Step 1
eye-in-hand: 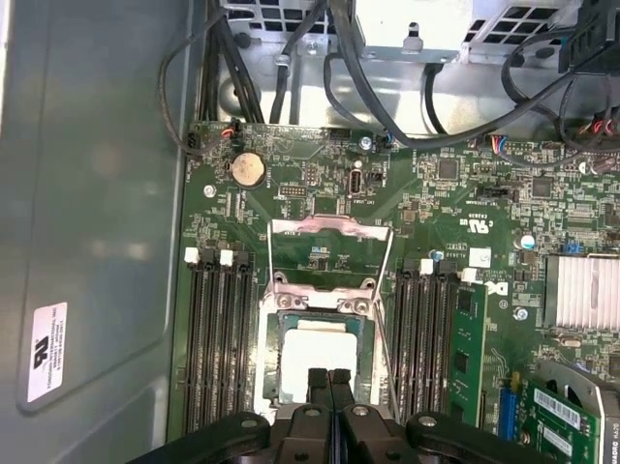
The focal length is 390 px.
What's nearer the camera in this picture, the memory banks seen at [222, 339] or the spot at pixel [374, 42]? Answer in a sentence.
Of the memory banks seen at [222, 339] and the spot at pixel [374, 42], nearest the camera position is the spot at pixel [374, 42].

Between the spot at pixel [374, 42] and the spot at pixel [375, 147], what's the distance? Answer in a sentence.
The distance separating the spot at pixel [374, 42] and the spot at pixel [375, 147] is roughly 0.085 metres.

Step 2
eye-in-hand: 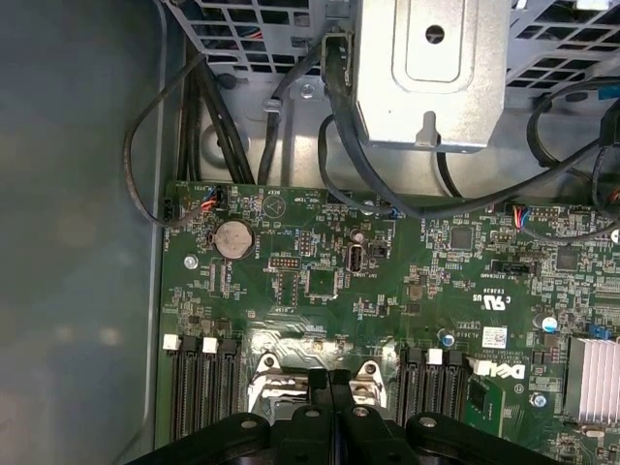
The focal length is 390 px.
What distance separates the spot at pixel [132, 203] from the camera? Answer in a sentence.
Along the camera's viewing axis, the spot at pixel [132, 203] is 0.180 metres out.

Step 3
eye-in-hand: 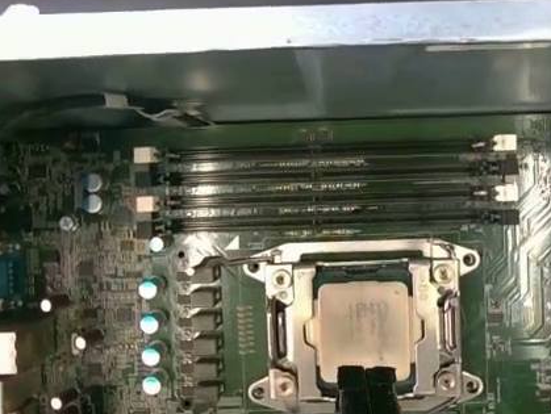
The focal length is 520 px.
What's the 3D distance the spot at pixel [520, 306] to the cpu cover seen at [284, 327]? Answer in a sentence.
The distance of the spot at pixel [520, 306] from the cpu cover seen at [284, 327] is about 0.103 metres.

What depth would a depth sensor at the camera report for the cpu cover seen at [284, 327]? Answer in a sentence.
The cpu cover seen at [284, 327] appears at a camera distance of 0.227 metres.

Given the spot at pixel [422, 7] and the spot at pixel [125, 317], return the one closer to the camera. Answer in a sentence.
Between the spot at pixel [422, 7] and the spot at pixel [125, 317], the one closer to the camera is the spot at pixel [422, 7].

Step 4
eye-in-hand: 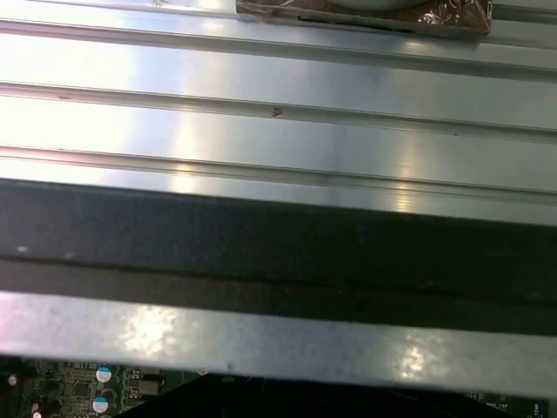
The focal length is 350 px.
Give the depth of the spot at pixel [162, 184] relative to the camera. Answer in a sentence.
The z-distance from the camera to the spot at pixel [162, 184] is 0.212 metres.

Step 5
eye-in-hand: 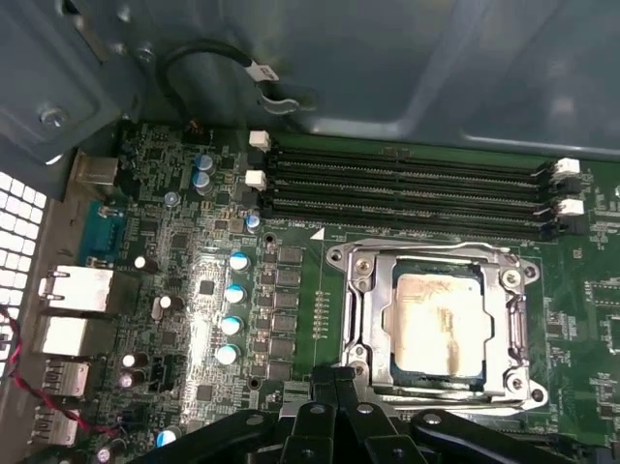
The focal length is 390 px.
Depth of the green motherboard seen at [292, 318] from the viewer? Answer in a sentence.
Looking through the camera, the green motherboard seen at [292, 318] is about 0.169 metres away.

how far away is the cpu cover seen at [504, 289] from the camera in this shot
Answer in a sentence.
In camera coordinates, the cpu cover seen at [504, 289] has a depth of 0.177 metres.

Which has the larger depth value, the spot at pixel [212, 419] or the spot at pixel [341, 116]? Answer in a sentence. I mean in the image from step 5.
Measured from the camera, the farther of the spot at pixel [212, 419] and the spot at pixel [341, 116] is the spot at pixel [341, 116].

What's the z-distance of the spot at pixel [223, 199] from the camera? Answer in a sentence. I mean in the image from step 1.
The picture puts the spot at pixel [223, 199] at a depth of 0.238 metres.

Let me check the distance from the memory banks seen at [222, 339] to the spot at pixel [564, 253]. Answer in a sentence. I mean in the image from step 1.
The 3D distance between the memory banks seen at [222, 339] and the spot at pixel [564, 253] comes to 0.214 metres.

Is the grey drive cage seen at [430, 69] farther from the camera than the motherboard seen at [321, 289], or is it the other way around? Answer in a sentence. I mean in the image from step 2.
Given the grey drive cage seen at [430, 69] and the motherboard seen at [321, 289], the farther one from the lens is the motherboard.

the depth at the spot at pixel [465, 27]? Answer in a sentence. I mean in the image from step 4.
From where the picture was taken, the spot at pixel [465, 27] is about 0.213 metres away.

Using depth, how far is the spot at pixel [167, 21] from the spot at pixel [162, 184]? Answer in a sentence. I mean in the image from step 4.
The spot at pixel [167, 21] and the spot at pixel [162, 184] sit about 0.104 metres from each other.

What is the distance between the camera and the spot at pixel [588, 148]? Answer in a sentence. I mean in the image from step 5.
The z-distance from the camera to the spot at pixel [588, 148] is 0.193 metres.

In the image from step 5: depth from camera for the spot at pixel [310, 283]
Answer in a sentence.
The estimated depth of the spot at pixel [310, 283] from the camera is 0.180 metres.

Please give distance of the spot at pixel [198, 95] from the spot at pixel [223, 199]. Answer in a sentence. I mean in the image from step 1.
The distance from the spot at pixel [198, 95] to the spot at pixel [223, 199] is 0.075 metres.

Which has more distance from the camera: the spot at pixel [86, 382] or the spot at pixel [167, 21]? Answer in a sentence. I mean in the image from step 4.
Measured from the camera, the farther of the spot at pixel [167, 21] and the spot at pixel [86, 382] is the spot at pixel [167, 21].

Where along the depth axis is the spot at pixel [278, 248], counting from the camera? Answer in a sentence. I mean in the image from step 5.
The depth of the spot at pixel [278, 248] is 0.183 metres.

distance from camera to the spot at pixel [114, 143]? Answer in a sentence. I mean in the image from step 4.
The picture puts the spot at pixel [114, 143] at a depth of 0.211 metres.

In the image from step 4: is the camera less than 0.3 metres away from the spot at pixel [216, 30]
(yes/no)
yes

